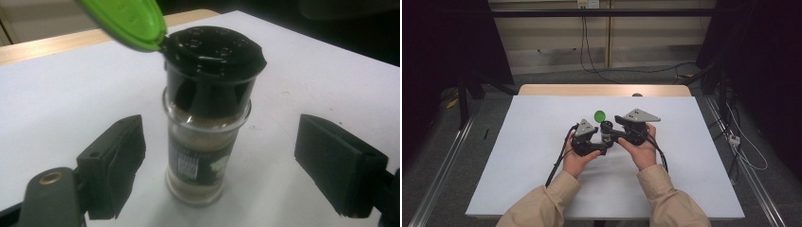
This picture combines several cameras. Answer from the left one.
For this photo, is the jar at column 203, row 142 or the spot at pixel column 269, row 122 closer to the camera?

The jar at column 203, row 142 is closer.

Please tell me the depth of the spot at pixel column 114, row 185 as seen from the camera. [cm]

It's 6.4 centimeters away.

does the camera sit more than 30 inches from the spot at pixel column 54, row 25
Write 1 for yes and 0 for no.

1

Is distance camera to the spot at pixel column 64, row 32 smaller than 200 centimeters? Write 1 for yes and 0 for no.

1

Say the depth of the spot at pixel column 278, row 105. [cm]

Roughly 23.1 centimeters.

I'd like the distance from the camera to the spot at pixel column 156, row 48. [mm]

It's about 76 millimeters away.

